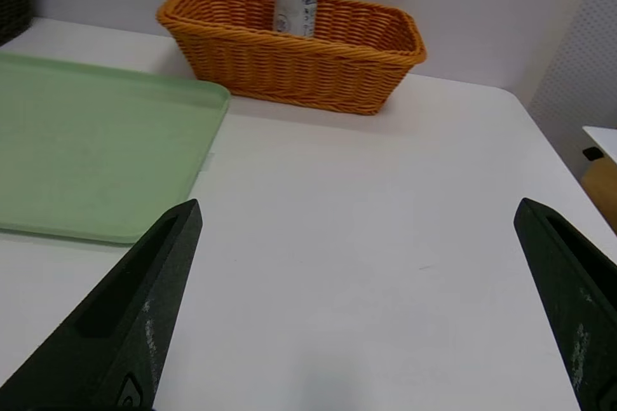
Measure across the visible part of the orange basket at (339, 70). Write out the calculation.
Actual size ≈ 25.5 cm
Edge pixels: (166, 28), (412, 66)
Size in pixels = √((412 - 166)² + (66 - 28)²) = 249 px
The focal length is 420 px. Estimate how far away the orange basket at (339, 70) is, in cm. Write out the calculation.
Depth = focal length × actual size / size in pixels = 420 × 25.5 / 249 = 43.0 cm
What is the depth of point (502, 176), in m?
0.448
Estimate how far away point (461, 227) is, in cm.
36.9
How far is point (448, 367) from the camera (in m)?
0.260
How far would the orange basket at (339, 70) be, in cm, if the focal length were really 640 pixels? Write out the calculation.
Depth = focal length × actual size / size in pixels = 640 × 25.5 / 249 = 65.5 cm
